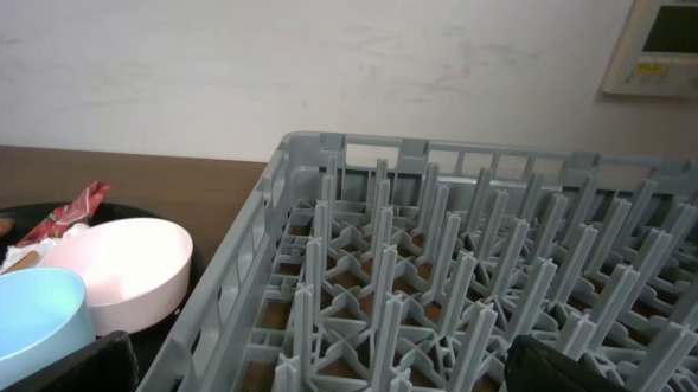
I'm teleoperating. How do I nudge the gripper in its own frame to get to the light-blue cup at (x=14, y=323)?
left: 19.2 cm / down: 9.5 cm / forward: 11.8 cm

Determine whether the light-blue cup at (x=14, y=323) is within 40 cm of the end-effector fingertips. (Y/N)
Y

